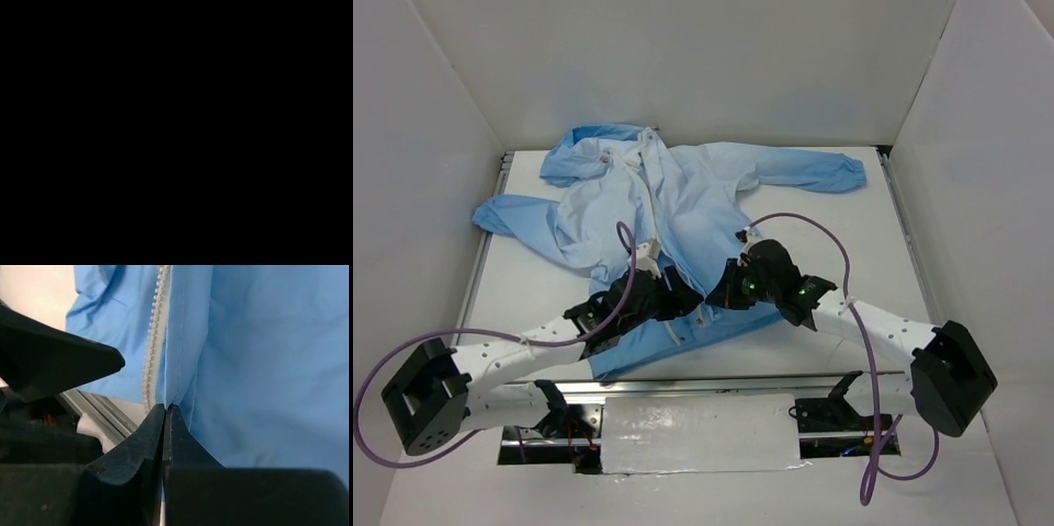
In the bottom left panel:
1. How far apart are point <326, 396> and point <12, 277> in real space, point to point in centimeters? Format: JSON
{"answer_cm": 53.9}
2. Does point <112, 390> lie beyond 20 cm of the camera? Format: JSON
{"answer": true}
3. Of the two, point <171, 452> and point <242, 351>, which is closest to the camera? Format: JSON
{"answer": "point <171, 452>"}
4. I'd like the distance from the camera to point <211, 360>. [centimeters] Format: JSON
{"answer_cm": 24.7}
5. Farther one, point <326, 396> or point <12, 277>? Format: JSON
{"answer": "point <12, 277>"}
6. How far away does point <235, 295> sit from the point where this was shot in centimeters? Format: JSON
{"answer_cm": 23.0}
